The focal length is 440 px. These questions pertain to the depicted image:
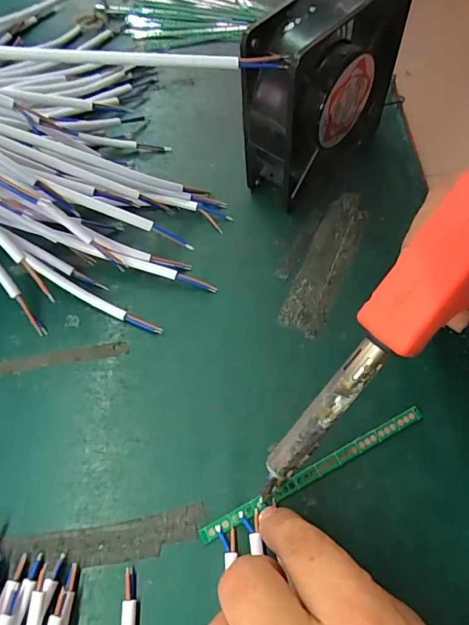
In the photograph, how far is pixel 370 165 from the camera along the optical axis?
0.35 metres

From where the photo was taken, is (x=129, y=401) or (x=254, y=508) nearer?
(x=254, y=508)

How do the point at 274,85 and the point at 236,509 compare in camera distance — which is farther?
the point at 274,85

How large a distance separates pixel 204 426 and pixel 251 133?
18.5cm

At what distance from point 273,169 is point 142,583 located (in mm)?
265

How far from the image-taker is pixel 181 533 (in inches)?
9.06

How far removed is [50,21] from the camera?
47.7 cm

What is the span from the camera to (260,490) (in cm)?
23.6

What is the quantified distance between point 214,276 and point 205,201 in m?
0.06

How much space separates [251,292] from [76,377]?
12.2 cm

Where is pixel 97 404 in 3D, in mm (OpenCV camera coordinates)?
(-80, 54, 267)

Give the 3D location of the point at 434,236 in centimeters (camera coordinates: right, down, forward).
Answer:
(7.8, -2.9, 16.9)

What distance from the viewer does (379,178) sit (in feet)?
1.10

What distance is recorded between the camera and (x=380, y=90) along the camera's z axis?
321 mm

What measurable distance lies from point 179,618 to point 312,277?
0.20 meters

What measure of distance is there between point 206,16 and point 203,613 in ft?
1.65

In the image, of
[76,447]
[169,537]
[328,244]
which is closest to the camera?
[169,537]

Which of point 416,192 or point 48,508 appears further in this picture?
point 416,192

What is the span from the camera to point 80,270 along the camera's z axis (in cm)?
30.8

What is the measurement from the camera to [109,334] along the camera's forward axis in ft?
0.95

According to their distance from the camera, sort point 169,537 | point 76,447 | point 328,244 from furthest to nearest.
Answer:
point 328,244, point 76,447, point 169,537

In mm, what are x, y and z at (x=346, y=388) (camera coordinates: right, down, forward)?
(49, 33, 193)

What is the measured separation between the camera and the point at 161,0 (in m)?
0.47
